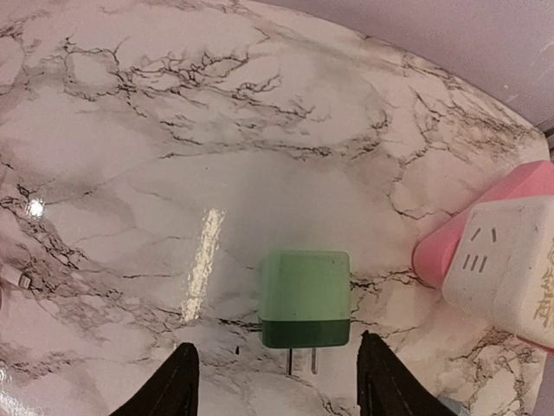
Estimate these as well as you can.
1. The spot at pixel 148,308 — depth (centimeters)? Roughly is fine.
14
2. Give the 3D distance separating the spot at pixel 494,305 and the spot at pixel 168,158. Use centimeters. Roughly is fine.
17
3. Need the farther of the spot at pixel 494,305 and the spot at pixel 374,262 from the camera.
spot at pixel 374,262
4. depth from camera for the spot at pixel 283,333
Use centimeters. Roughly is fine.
12
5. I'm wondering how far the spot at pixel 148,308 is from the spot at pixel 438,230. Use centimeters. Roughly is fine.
17
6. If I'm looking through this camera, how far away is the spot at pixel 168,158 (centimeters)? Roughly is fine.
16
